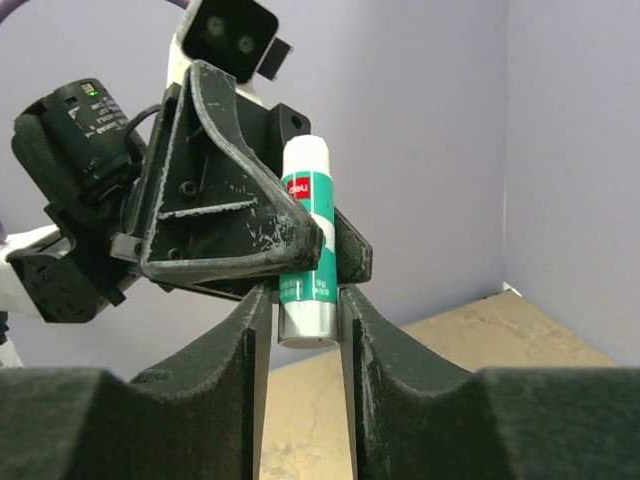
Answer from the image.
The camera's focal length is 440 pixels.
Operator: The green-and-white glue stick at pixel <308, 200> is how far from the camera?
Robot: 148 mm
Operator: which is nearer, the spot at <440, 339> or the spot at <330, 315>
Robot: The spot at <330, 315>
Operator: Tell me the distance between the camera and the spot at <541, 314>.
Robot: 832 mm
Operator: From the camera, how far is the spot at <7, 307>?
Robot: 329 mm
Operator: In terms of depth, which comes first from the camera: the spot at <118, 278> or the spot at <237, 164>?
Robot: The spot at <237, 164>
